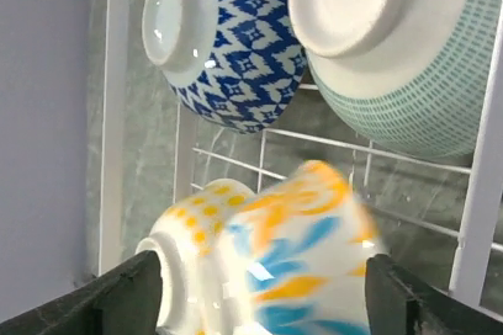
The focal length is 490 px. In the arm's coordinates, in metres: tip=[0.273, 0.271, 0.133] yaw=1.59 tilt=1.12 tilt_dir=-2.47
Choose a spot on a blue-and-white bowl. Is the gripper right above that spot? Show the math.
Blue-and-white bowl: at (217, 32)
Where the gripper would land: (316, 252)
Offset right in the picture ≈ -0.095 m
Offset up in the picture ≈ 0.094 m
Picture right, in the arm's axes = (cos(yaw), sin(yaw)) = (cos(1.59), sin(1.59)) = (-0.019, 1.000)
Picture up, in the arm's axes = (-sin(yaw), cos(yaw)) = (-1.000, -0.019)
Move = offset right · picture right + offset up · picture up = -0.095 · (-0.019, 1.000) + 0.094 · (-1.000, -0.019) = (-0.092, -0.097) m
Target = tip + move = (0.273, 0.271) + (-0.092, -0.097) = (0.181, 0.174) m
Length of the move = √((-0.092)² + (-0.097)²) = 0.134 m
Lined up (within 0.02 m)? 0.134 ≥ 0.02, so no
